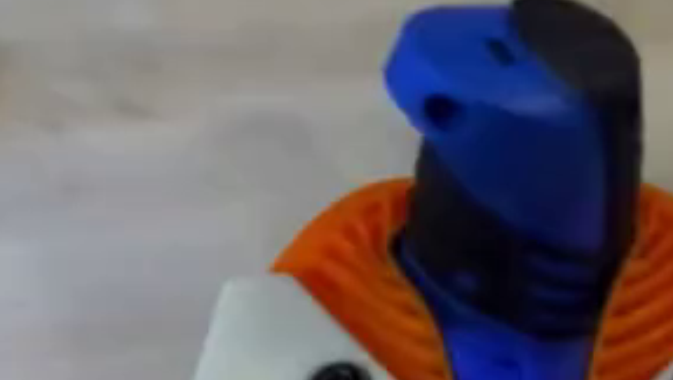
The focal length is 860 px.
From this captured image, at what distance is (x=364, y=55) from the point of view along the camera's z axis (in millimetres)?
424

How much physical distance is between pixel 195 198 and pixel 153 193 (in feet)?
0.064

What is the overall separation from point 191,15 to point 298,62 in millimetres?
56

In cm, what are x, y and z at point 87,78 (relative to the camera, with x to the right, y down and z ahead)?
(-11.5, -5.3, 43.7)

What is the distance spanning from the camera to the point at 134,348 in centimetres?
42.4

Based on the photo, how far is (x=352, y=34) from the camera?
16.76 inches

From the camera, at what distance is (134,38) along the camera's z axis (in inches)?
17.19

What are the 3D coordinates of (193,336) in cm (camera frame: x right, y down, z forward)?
(-6.4, 6.8, 42.1)

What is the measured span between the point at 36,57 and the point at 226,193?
0.111 meters

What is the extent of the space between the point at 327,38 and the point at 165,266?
132mm

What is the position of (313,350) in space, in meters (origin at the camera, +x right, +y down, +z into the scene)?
(-0.003, 0.023, 0.125)

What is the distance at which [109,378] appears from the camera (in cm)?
42.4

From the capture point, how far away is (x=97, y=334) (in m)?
0.427

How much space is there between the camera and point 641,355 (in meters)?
0.121

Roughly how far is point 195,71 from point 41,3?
80mm

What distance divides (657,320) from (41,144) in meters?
0.364

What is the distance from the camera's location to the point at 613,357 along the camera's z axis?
0.122 meters

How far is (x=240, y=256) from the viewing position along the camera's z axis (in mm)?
423
